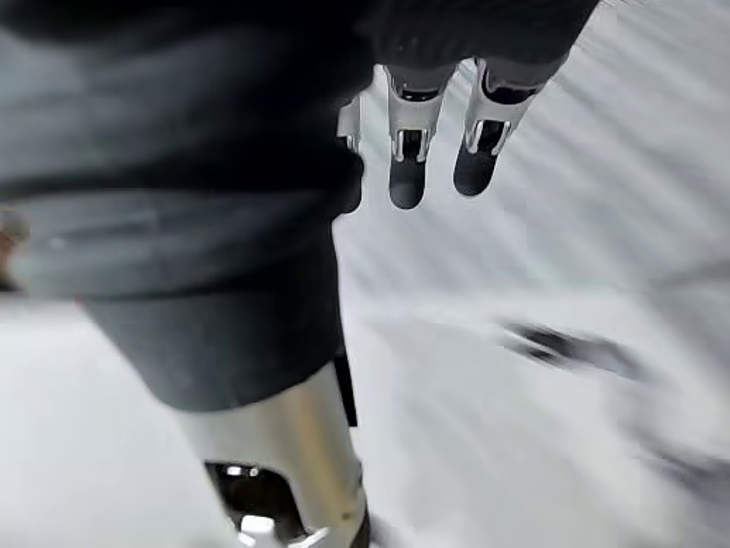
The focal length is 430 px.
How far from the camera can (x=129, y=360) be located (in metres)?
0.061

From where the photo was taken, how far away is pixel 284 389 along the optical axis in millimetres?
65

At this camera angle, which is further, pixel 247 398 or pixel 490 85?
pixel 490 85

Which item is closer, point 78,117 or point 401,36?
point 78,117

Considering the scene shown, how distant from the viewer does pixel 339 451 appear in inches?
3.10

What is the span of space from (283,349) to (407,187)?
12.4 cm

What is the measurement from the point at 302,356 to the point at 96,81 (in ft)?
0.140

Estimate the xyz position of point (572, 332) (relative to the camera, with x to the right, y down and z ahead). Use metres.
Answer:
(0.166, 0.047, 0.336)

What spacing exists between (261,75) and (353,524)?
84 mm

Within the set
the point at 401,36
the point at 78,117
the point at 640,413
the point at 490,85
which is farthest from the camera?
the point at 640,413

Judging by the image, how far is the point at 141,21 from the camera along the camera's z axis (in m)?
0.039

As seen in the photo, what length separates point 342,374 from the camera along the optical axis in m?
0.082

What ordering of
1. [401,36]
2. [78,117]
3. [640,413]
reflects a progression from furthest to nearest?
[640,413], [401,36], [78,117]

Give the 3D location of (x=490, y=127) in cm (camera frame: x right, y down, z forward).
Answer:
(4.3, -4.9, 14.3)

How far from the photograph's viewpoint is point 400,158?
16.6cm

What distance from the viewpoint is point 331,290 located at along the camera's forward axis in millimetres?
69

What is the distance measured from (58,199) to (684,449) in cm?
39.0

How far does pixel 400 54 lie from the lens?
68 mm

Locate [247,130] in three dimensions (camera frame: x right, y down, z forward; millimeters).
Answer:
(-13, -16, 48)

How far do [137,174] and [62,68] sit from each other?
11 millimetres

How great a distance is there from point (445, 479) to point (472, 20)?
0.204 meters

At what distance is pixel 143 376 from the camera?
63mm

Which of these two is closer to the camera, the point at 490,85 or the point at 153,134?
the point at 153,134
